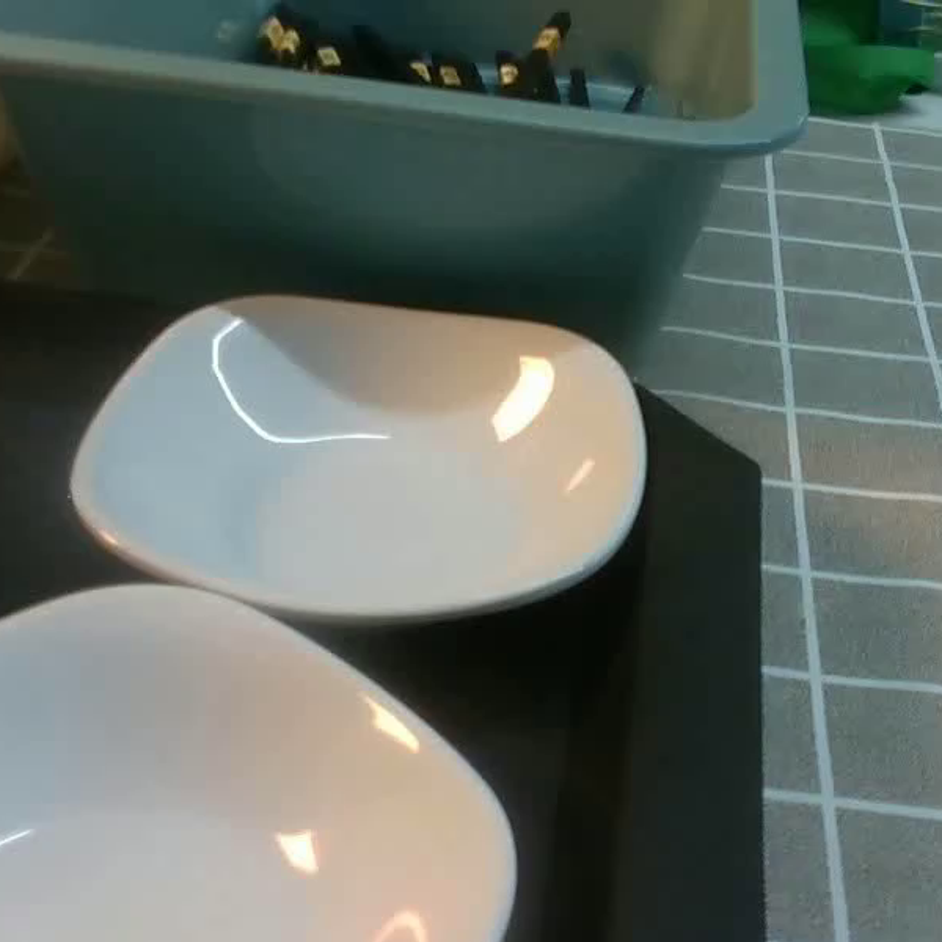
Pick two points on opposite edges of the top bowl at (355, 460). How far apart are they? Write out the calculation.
Physical size: about 12.5 cm
Edges: (87, 434), (639, 494)
Size in pixels = sqrt((639 - 87)^2 + (494 - 434)^2) = 555 px
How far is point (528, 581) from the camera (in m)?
0.30
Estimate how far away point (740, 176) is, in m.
0.57
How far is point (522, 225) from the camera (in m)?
0.38
